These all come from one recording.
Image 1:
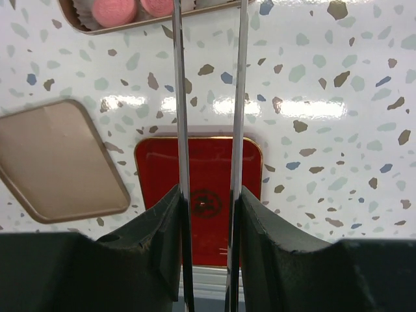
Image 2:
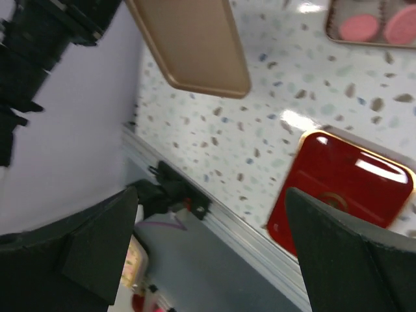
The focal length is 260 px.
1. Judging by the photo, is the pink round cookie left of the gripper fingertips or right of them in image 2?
right
